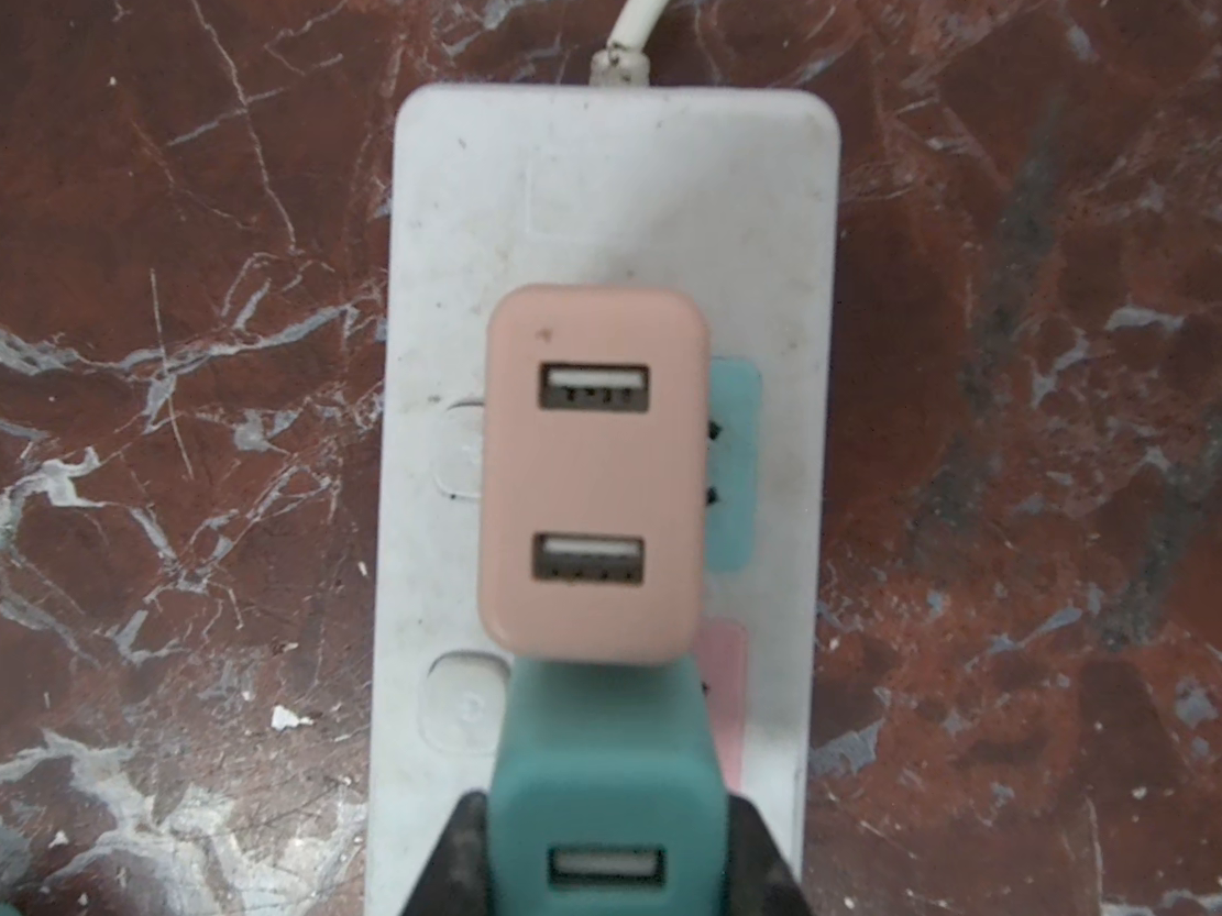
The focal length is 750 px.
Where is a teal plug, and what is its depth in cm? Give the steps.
Position in the image: (603, 802)
Opposite edges: (486, 858), (725, 858)
Size in the image = 725 − 486 = 239 px
True size ≈ 2.5 cm
Depth = focal length × true size / size in the image = 750 × 2.5 / 239 = 7.8 cm
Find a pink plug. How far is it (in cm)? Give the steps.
Position in the image: (597, 472)
Opposite edges: (480, 471), (706, 477)
Size in the image = √((706 − 480)² + (477 − 471)²) = 226 px
True size ≈ 2.5 cm
Depth = focal length × true size / size in the image = 750 × 2.5 / 226 = 8.3 cm
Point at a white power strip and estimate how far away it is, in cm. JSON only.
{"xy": [597, 197], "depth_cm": 12.9}
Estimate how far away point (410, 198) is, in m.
0.132
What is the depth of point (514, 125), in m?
0.130
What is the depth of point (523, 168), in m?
0.130
